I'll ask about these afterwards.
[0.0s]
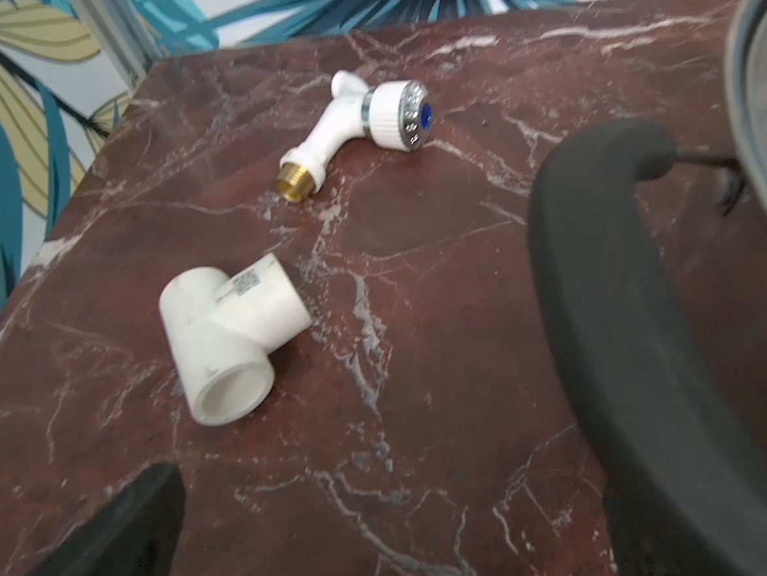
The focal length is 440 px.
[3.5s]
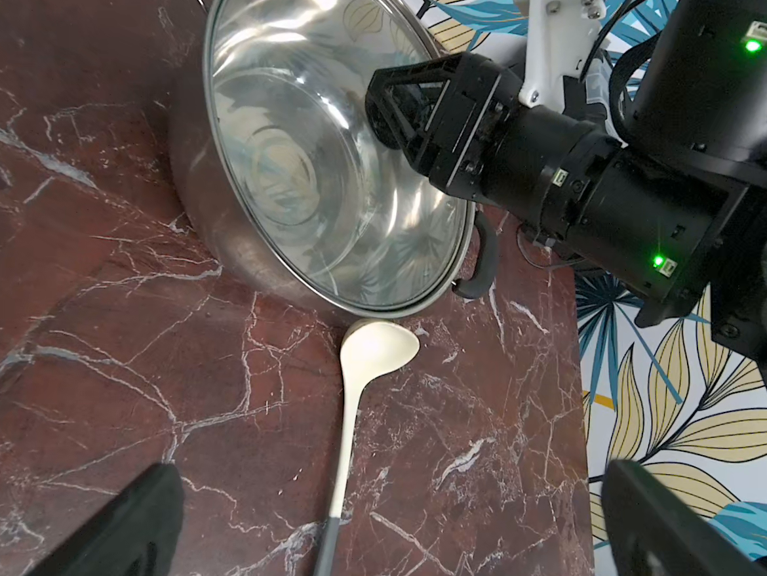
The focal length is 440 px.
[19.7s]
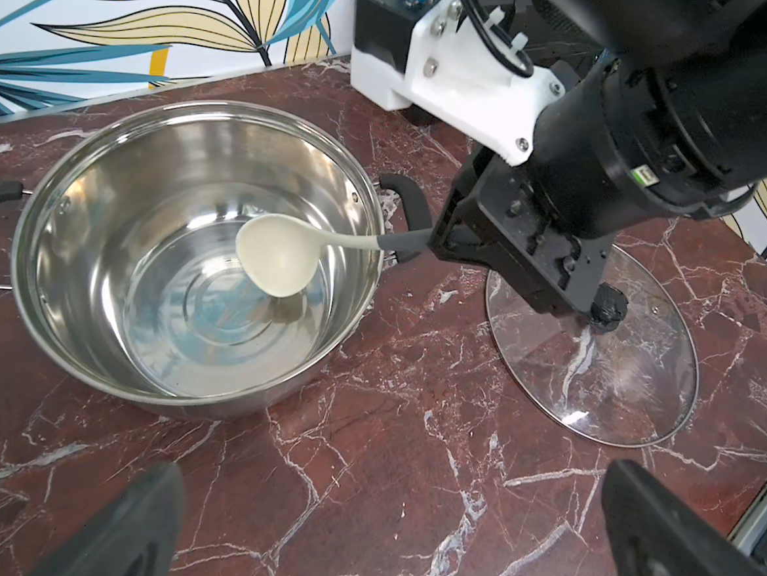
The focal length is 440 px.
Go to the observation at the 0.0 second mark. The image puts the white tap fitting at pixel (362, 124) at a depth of 10.8 in.
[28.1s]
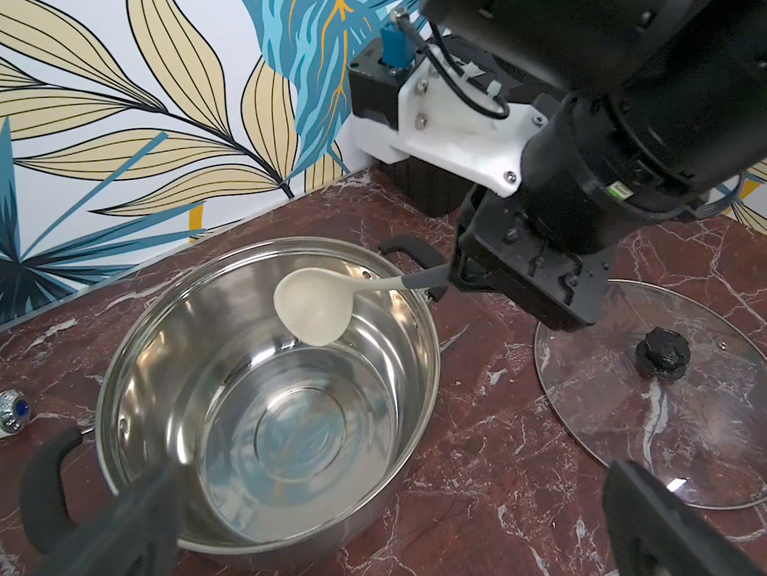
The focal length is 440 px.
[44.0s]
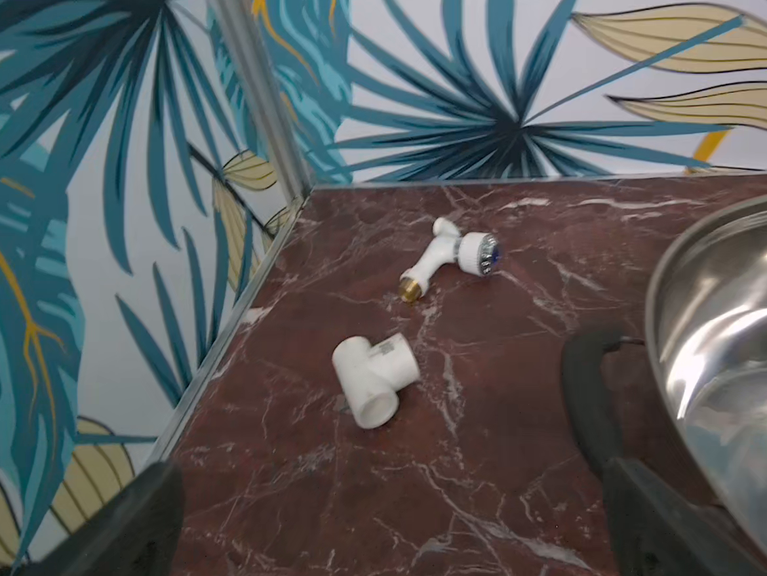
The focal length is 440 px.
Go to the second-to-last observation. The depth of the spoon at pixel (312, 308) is 16.7 in.
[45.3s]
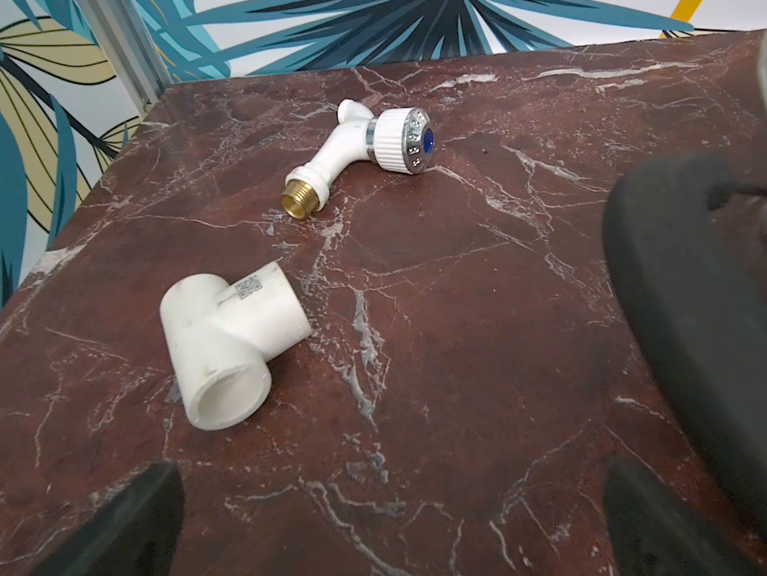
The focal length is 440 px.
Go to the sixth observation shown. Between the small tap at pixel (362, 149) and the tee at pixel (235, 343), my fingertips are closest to the tee.
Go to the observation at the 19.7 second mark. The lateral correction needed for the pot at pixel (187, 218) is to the left.
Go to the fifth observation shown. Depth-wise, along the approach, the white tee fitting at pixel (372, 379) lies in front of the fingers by 7.3 in.
